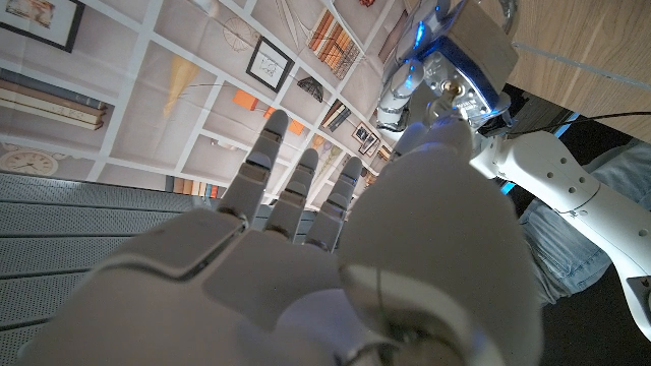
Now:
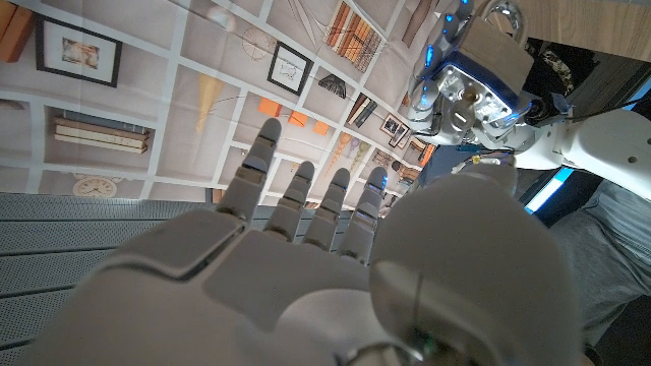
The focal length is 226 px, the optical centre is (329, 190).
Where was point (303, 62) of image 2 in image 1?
[284, 61]
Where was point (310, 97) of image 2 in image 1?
[288, 95]
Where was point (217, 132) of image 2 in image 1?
[186, 118]
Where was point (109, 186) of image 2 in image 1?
[48, 162]
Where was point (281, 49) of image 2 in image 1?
[263, 44]
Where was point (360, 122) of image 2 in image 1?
[334, 127]
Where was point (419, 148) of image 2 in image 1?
[385, 158]
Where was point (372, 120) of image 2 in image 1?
[345, 126]
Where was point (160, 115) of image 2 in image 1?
[122, 91]
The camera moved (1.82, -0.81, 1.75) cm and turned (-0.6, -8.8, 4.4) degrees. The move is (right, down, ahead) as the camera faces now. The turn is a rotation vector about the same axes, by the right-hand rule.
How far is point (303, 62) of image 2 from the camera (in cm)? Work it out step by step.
Same point in image 1: (284, 61)
Lens distortion: small, but non-square pixels can throw off triangulation
Depth ≈ 64.0 cm
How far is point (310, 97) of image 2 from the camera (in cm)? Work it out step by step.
Same point in image 1: (288, 95)
Lens distortion: small, but non-square pixels can throw off triangulation
Depth ≈ 70.7 cm
